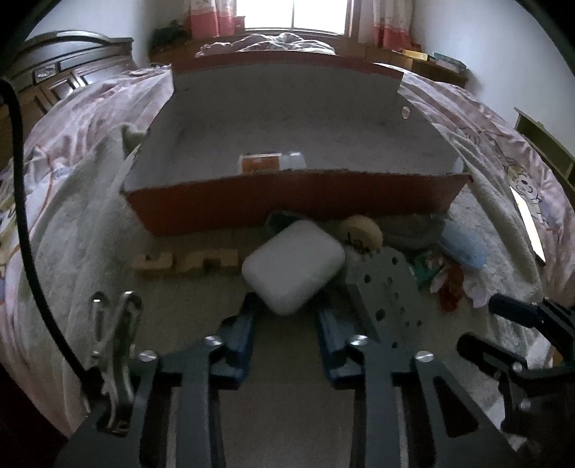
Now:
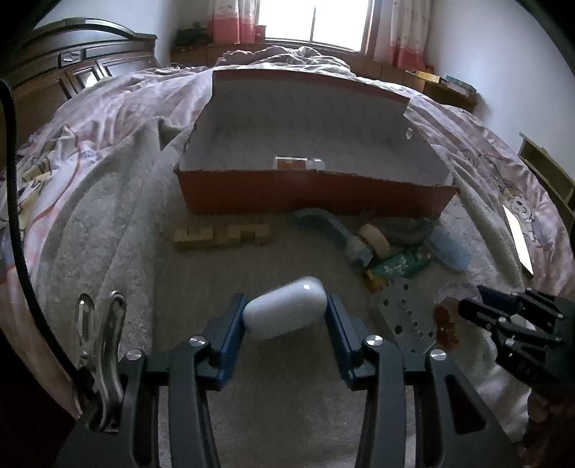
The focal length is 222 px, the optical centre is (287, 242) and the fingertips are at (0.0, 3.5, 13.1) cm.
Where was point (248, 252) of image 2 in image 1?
[215, 282]
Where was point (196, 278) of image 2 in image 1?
[162, 310]
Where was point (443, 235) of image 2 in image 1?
[454, 230]
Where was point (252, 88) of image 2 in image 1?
[218, 78]
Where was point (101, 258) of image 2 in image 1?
[66, 300]
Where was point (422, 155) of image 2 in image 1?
[424, 136]
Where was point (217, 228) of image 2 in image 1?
[178, 254]
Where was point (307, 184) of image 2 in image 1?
[283, 187]
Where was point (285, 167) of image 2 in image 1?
[253, 168]
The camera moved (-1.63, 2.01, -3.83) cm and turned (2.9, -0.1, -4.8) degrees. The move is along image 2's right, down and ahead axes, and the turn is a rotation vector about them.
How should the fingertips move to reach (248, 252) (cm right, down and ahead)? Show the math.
Same point in image 1: (215, 282)
Lens distortion: small
Without the rotation = (215, 282) rotated by (-2.9, 0.1, 4.8) degrees = (211, 287)
Shift in x = 211 - 248 = -37 px
Pixels from centre = 211 - 287 = -76 px
Depth = (focal length * move right - pixels from centre * move ahead) / shift = (222 * (-1.63) - (-76) * (-3.83)) / (-37) = (-361.86 - 291.08) / (-37) = -652.94 / (-37) = 17.6 cm
Right of the camera = (x - centre x) * depth / focal length = (248 - 287) * 17.6 / 222 = -3.1 cm
Down from the camera = (y - centre y) * depth / focal length = (252 - 242) * 17.6 / 222 = 0.8 cm
Offset = (right, down, depth) - fingertips = (-3.1, 0.8, 17.6) - (0.0, 3.5, 13.1) = (-3.1, -2.7, 4.5) cm
Between the fingers? no
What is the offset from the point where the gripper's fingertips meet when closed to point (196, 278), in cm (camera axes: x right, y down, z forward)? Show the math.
Same point in image 1: (162, 310)
Lens distortion: too large to triangulate
Depth by eye ~ 15.3 cm
Right of the camera ~ -6.8 cm
Down from the camera ~ 2.6 cm
Offset = (right, down, depth) - fingertips = (-6.8, 2.6, 15.3) - (0.0, 3.5, 13.1) = (-6.8, -0.9, 2.2) cm
Between the fingers? no
